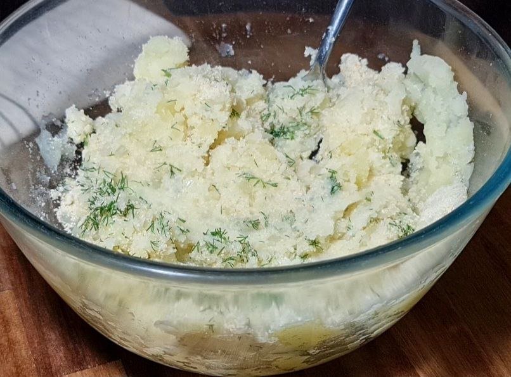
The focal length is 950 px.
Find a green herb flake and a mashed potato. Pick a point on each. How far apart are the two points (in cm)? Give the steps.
Green herb flake: at (257, 180), depth ≈ 39.8 cm
Mashed potato: at (265, 160), depth ≈ 40.6 cm
Offset in the image plane ≈ 0.9 cm
Depth offset = 40.6 - 39.8 = 0.8 cm
Straight-line distance = √(offset in the image plane² + depth offset²) = √(0.9² + 0.8²) = 1.2 cm
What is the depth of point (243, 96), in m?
0.432
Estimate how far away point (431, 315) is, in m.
0.392
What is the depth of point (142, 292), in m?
0.315
